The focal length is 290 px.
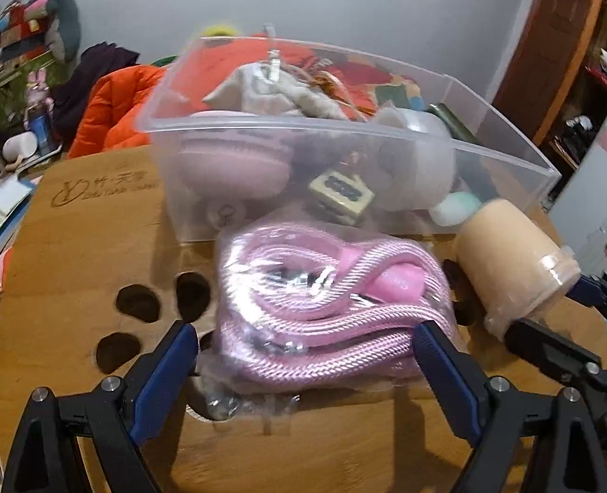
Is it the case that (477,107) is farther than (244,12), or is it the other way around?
(244,12)

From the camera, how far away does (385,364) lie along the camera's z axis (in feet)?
0.350

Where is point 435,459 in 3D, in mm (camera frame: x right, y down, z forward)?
(62, 101, 97)

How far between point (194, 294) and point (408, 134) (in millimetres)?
123

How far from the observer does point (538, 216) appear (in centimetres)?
25.8

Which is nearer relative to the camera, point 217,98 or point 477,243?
point 477,243

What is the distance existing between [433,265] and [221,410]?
119mm

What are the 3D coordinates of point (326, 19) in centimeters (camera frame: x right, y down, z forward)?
(13.0, -133.8, 130.4)

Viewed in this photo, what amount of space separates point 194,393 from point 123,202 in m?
0.122

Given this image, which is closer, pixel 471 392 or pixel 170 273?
pixel 471 392

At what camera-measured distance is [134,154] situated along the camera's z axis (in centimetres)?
18.2

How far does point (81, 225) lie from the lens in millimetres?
137

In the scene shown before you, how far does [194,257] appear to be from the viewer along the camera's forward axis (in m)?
0.142

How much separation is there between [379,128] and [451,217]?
0.095 m

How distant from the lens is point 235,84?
168mm

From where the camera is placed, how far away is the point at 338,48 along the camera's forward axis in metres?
0.201

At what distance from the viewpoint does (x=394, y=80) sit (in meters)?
0.230

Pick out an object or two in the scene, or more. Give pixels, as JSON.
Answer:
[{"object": "bagged pink rope", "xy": [329, 308]}]
